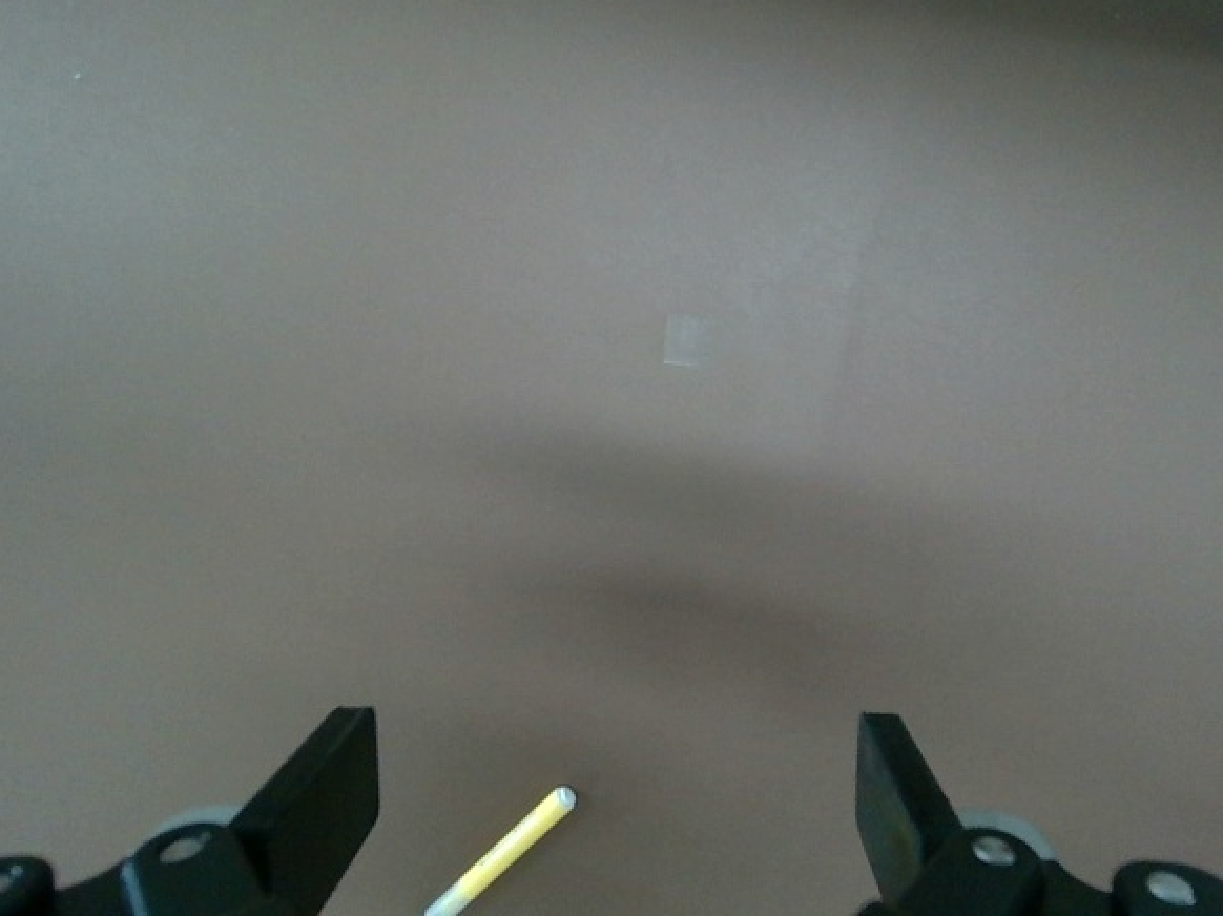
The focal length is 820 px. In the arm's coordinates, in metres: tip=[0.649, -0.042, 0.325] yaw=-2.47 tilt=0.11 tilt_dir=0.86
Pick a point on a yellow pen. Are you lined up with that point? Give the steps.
Yellow pen: pixel (560, 801)
Spot straight below the gripper: (711, 464)
Gap right in the image: about -0.097 m
Gap up in the image: about -0.213 m
Image right, in the arm's axes = (cos(yaw), sin(yaw)) = (cos(-2.47), sin(-2.47)) = (-0.783, -0.622)
Image up, in the arm's axes = (-sin(yaw), cos(yaw)) = (0.622, -0.783)
Move = gap right * image right + gap up * image up = -0.097 * (-0.783, -0.622) + (-0.213) * (0.622, -0.783) = (-0.057, 0.227) m
Target = tip + move = (0.649, -0.042) + (-0.057, 0.227) = (0.592, 0.185) m
Distance to move = sqrt((-0.057)^2 + 0.227^2) = 0.234 m
Lined up (within 0.02 m)? 0.234 >= 0.02, so no
